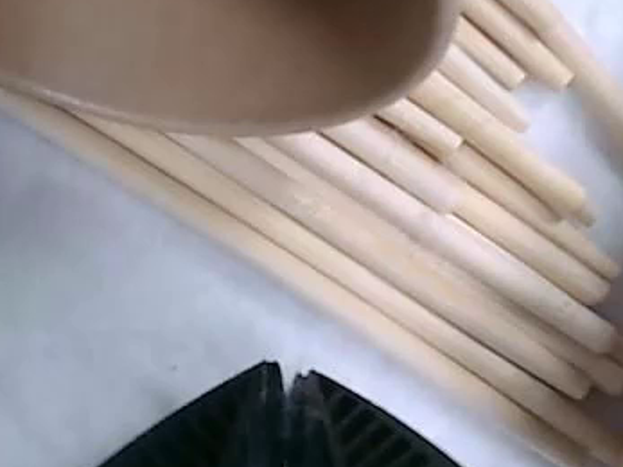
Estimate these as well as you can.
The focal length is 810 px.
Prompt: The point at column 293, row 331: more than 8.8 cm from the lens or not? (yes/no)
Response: Yes

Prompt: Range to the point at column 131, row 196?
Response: 14.3 cm

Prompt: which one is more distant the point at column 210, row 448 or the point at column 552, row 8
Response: The point at column 552, row 8

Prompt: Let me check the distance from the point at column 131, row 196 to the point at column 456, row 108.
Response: 5.9 cm

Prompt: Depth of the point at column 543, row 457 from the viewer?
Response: 14.1 cm

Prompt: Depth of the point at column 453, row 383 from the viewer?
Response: 13.7 cm

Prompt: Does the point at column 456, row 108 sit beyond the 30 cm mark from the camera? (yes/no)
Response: No

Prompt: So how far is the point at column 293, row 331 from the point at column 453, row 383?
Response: 2.9 cm

